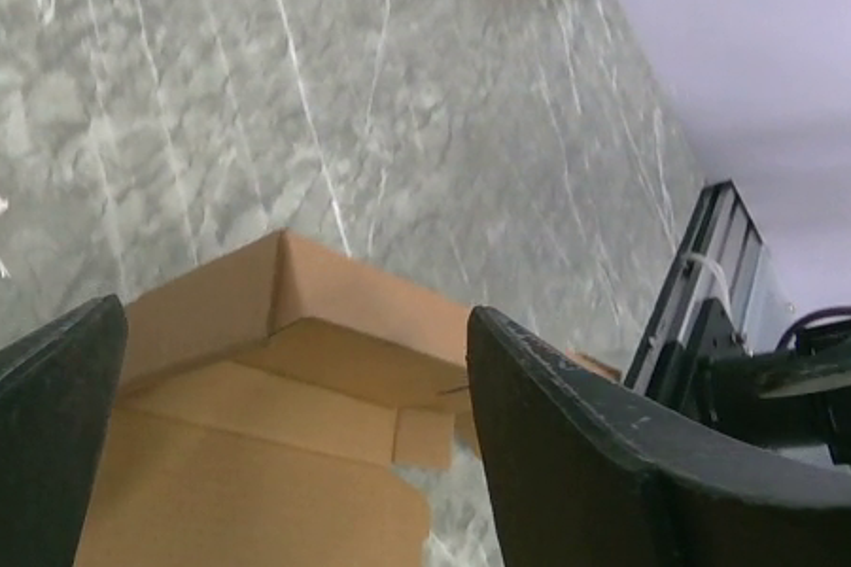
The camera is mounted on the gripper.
Q: How far are the tips of the gripper jaws from the sharp brown cardboard paper box at x=254, y=530? A rough figure will do. Write numbers in words.
A: One hundred seventeen millimetres.
